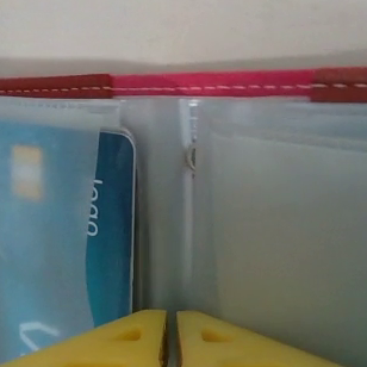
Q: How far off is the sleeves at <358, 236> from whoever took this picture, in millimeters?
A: 77
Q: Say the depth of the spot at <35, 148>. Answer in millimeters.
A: 95
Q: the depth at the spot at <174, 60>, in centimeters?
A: 9.2
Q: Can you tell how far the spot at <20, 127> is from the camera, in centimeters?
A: 9.6
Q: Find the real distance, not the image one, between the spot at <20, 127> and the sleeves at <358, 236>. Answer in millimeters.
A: 68
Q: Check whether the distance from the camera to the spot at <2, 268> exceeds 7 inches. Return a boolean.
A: False
